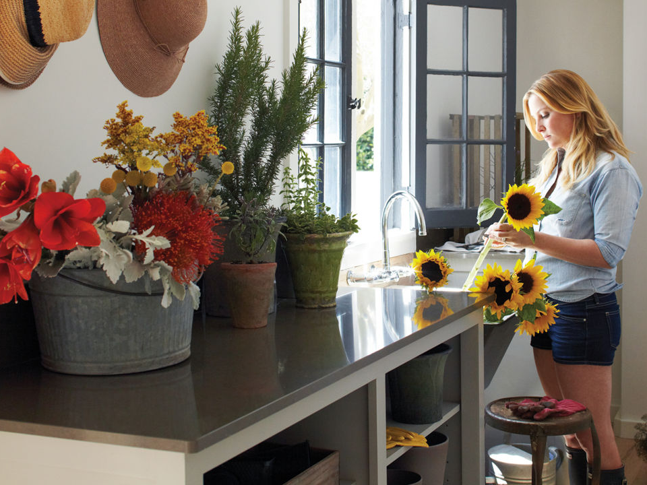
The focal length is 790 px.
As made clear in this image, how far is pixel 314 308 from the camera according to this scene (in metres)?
2.01

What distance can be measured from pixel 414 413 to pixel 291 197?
651 mm

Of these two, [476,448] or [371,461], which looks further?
[476,448]

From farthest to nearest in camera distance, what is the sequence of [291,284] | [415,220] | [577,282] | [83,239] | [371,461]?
1. [415,220]
2. [577,282]
3. [291,284]
4. [371,461]
5. [83,239]

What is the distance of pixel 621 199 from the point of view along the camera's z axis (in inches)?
98.0

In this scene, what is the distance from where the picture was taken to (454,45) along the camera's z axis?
400cm

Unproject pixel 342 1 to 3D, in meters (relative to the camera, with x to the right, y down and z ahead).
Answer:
(0.08, -0.99, 3.23)

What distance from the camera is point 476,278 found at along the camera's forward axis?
7.33ft

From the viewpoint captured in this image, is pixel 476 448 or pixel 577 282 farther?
pixel 577 282

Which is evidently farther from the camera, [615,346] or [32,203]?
[615,346]

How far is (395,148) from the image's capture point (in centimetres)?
406

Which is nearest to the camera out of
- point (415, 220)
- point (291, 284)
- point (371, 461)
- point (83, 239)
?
point (83, 239)

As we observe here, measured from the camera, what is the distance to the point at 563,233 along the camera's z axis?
2614 millimetres

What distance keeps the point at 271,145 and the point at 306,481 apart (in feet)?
3.03

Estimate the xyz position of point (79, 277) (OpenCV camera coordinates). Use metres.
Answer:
(-0.39, 0.06, 1.29)

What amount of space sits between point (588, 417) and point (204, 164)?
4.20 ft

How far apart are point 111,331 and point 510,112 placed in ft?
10.4

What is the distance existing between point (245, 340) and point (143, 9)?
2.53ft

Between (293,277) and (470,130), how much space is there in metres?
2.31

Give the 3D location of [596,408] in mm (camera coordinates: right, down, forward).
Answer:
(919, 561, 2610)

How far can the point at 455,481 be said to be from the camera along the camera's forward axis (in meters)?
2.16

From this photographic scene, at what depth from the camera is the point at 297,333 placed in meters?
1.69

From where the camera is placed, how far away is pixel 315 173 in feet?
6.57
